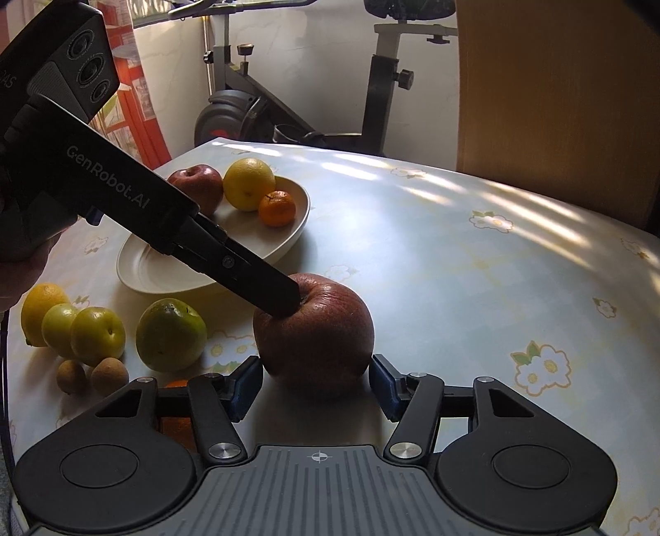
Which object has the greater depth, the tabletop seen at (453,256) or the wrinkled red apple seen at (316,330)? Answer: The tabletop is the farther one.
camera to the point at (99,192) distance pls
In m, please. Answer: Roughly 0.073 m from the viewpoint.
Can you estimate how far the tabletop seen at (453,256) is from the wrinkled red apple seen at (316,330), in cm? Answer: 16.6 cm
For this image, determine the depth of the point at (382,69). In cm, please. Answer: That's 59.8 cm.
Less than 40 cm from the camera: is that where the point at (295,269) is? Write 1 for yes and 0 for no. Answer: 1
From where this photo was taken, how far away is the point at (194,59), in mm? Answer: That's 1026 mm.
